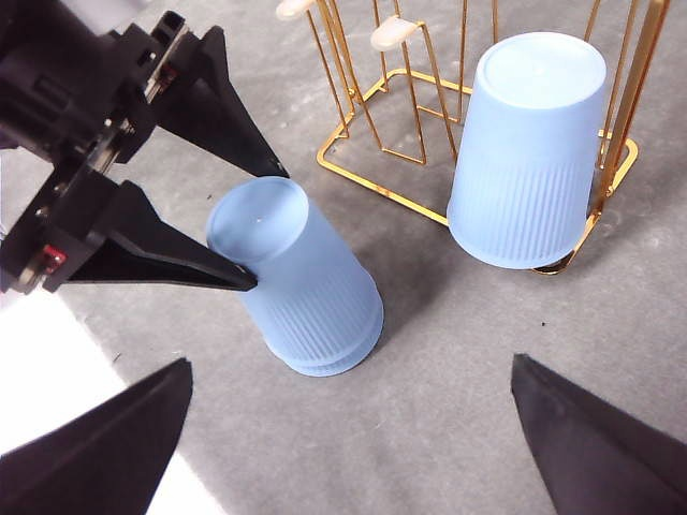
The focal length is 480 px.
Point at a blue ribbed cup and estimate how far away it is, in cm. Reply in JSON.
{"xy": [313, 305], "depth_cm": 26.2}
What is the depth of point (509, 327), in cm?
31.1
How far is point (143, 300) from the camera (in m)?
0.399
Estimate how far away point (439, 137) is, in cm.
40.9
